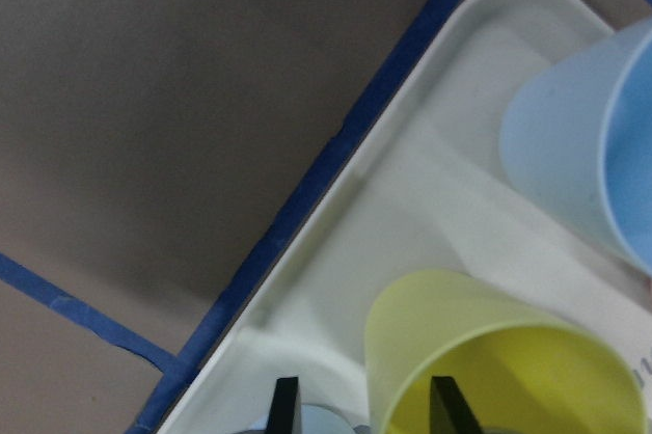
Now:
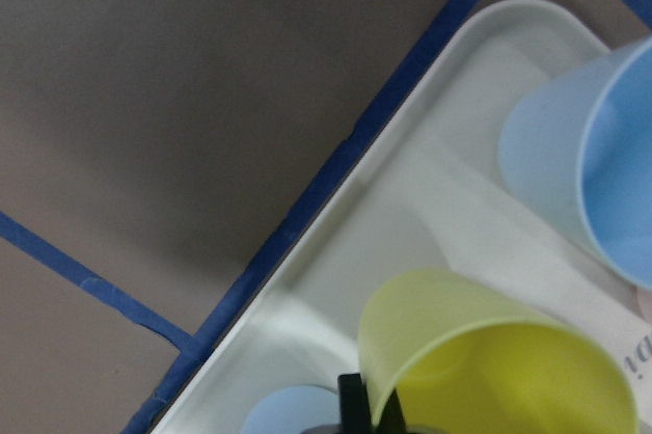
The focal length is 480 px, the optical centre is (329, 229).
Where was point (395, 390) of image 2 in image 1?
on the gripper
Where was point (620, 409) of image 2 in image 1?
moved
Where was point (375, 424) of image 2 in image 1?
on the gripper
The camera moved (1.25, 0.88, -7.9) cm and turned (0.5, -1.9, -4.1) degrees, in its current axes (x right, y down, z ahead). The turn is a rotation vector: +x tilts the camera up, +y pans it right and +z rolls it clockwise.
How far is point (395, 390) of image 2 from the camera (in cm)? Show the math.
Match in image 1: it moves with the camera, so can't triangulate
Estimated depth ≈ 14.3 cm
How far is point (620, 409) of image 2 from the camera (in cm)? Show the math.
Match in image 1: it moved, so can't triangulate
Estimated depth ≈ 16.0 cm
